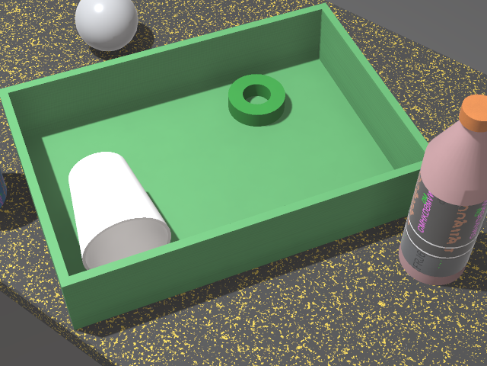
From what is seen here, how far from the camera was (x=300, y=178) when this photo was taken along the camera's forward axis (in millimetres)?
902

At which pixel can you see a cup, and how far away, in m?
[109,206], 0.772 m

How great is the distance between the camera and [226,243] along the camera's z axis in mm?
781

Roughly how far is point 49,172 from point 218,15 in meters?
0.32

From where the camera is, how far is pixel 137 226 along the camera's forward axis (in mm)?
841

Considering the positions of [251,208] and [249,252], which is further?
[251,208]

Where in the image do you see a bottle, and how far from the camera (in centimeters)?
[448,199], 72.2 centimeters

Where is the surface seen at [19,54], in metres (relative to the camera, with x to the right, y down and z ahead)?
(-0.272, -0.156, 1.024)

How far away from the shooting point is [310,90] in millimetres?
986

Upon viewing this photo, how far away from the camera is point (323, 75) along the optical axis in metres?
1.00

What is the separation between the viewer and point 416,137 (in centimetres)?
84.3

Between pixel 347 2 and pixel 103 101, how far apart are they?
127.5 centimetres

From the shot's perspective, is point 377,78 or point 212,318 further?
point 377,78

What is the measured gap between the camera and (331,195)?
796mm

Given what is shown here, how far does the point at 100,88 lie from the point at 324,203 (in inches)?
11.54

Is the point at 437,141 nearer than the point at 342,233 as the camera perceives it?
Yes

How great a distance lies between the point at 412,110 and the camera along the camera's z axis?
3.183 feet

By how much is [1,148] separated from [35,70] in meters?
0.12

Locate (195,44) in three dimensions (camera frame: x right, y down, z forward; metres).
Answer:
(-0.053, -0.152, 0.930)
